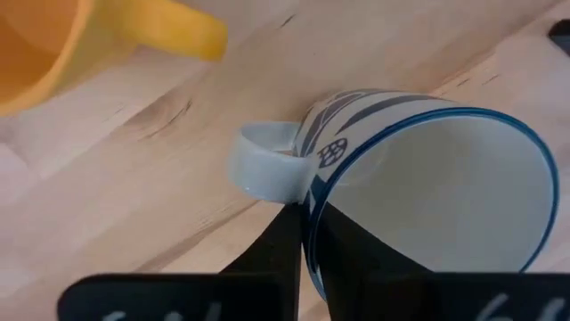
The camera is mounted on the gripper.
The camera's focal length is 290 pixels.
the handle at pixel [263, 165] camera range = 0.117 metres
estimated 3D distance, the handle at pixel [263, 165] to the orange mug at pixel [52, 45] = 0.126 metres
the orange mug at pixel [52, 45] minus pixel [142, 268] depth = -0.065 metres
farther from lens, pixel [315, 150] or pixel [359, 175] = Pixel [359, 175]
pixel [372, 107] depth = 0.117 metres
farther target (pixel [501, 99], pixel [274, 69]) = Pixel [501, 99]
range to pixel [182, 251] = 0.209 metres
